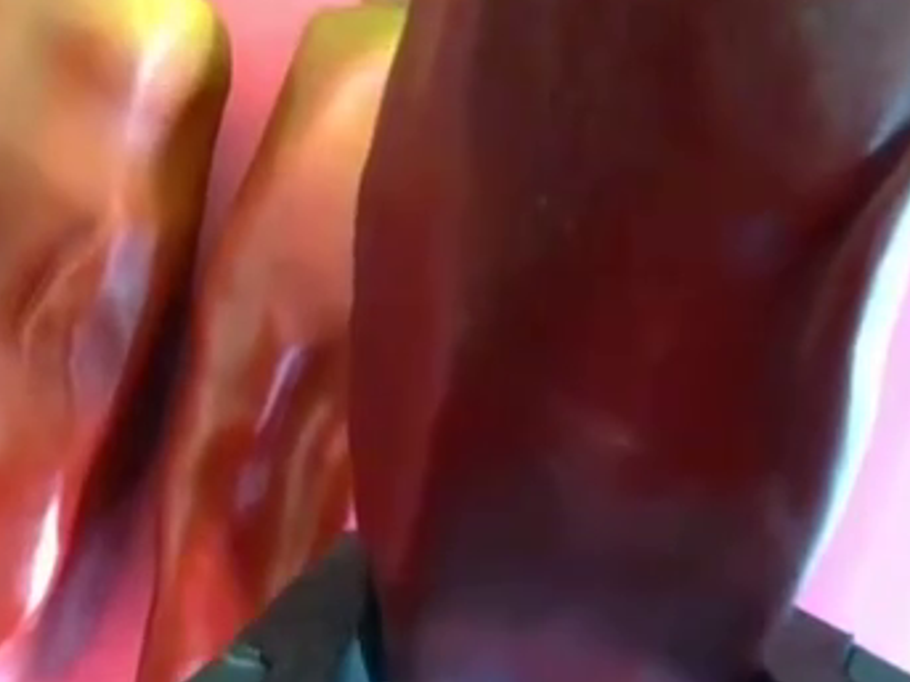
Q1. Work out how far the gripper fingertips are from the dark red pepper. Measure in centimetres. Just the number.
A1. 5.2

